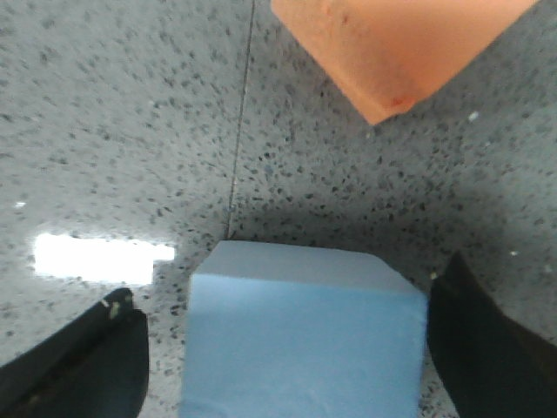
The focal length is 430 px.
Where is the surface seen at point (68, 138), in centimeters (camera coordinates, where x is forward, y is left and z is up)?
(16.2, 7.8, 2.3)

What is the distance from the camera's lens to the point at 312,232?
16.5 cm

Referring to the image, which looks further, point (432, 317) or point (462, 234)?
point (462, 234)

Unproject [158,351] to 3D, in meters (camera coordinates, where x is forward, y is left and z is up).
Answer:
(0.165, 0.045, -0.058)

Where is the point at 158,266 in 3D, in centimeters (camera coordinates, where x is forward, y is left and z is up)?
(16.4, 4.5, -2.6)

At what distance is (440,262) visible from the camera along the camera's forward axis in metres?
0.167

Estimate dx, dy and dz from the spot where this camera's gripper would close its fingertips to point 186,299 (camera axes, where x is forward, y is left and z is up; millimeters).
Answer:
(49, 37, -7)

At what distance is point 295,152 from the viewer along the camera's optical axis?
0.164 meters

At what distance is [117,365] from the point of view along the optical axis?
0.100 metres

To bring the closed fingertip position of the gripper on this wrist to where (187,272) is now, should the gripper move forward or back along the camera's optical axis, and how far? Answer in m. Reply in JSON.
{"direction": "forward", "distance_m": 0.048}

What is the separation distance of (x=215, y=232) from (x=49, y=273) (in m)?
0.064

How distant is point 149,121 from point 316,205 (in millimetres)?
71

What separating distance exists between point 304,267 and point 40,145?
11.1cm

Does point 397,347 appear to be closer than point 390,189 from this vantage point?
Yes

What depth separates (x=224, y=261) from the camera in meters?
0.122

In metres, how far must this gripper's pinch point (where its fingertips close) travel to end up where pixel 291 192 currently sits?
0.059

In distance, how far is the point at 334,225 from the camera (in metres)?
0.165

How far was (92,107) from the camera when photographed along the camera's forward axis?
162 millimetres

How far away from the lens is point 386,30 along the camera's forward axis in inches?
4.15

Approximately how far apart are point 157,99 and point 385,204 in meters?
0.096

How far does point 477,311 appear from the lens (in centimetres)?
9.4

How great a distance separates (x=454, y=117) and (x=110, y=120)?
5.17 inches

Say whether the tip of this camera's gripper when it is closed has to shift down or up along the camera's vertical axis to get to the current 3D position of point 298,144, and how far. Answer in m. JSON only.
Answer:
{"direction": "up", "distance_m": 0.053}

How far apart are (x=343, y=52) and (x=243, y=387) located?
100 mm

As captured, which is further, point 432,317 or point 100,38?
point 100,38
